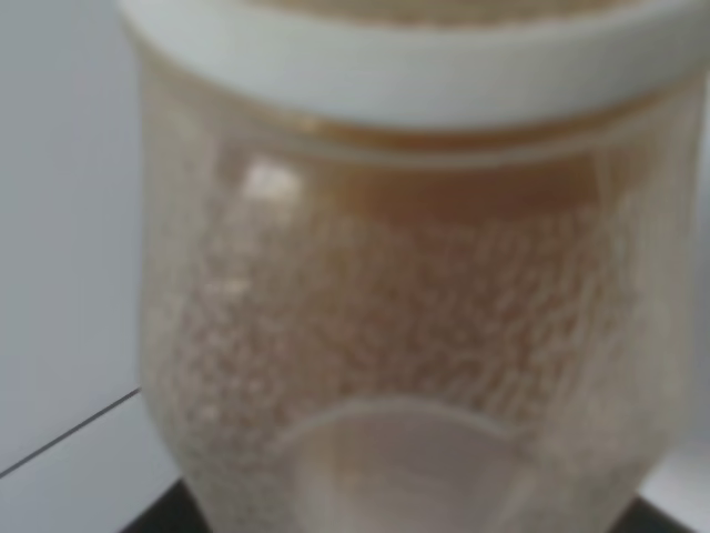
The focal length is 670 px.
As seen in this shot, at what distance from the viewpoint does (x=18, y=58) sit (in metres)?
0.30

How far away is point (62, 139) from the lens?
0.980ft

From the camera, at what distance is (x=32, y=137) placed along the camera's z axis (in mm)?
299

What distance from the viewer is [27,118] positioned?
298mm

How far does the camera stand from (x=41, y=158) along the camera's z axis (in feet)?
0.98

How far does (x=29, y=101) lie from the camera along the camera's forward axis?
0.30 meters
